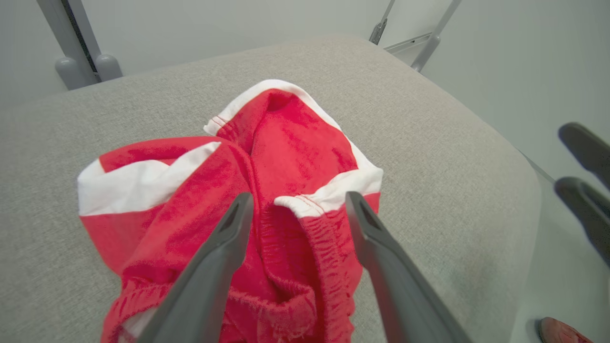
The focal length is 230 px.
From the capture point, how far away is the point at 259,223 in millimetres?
136

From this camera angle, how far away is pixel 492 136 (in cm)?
38.8

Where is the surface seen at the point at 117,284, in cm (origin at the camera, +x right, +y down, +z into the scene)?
(-11.8, 6.5, 14.1)

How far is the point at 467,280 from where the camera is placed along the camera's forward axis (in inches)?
8.53

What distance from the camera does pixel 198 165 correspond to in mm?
135

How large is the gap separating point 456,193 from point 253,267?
26.2cm

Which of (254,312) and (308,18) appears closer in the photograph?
(254,312)

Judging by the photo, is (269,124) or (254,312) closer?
(254,312)

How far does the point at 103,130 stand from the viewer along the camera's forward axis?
0.206m

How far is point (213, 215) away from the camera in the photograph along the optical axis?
5.01 inches

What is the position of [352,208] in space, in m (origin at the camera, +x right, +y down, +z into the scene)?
(0.020, 0.012, 0.097)

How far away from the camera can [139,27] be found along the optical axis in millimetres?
460

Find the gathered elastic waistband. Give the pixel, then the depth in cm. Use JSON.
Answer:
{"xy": [290, 267], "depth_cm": 12.8}

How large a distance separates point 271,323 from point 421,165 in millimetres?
253

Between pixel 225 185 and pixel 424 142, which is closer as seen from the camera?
pixel 225 185

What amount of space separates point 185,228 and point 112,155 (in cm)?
7.4

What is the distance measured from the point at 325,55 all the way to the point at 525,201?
38.1 cm

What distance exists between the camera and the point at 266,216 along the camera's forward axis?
13.8 cm
